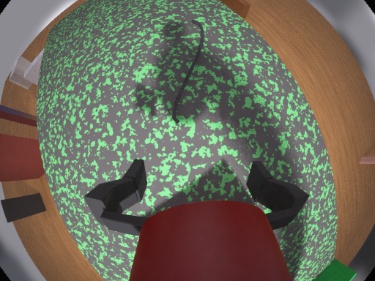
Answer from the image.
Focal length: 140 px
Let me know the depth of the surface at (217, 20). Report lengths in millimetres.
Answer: Looks like 226 mm.
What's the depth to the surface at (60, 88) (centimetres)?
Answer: 22.0 cm or so.
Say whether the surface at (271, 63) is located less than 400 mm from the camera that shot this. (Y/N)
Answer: Y
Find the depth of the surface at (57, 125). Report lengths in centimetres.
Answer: The camera is 21.0 cm from the surface at (57, 125).
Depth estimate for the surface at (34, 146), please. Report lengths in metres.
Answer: It's roughly 0.761 m from the lens.
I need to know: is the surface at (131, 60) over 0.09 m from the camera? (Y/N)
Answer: Y
